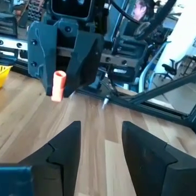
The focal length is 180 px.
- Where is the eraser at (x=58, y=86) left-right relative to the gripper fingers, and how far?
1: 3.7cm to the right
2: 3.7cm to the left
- 2
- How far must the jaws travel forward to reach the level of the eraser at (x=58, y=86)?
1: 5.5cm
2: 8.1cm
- 1
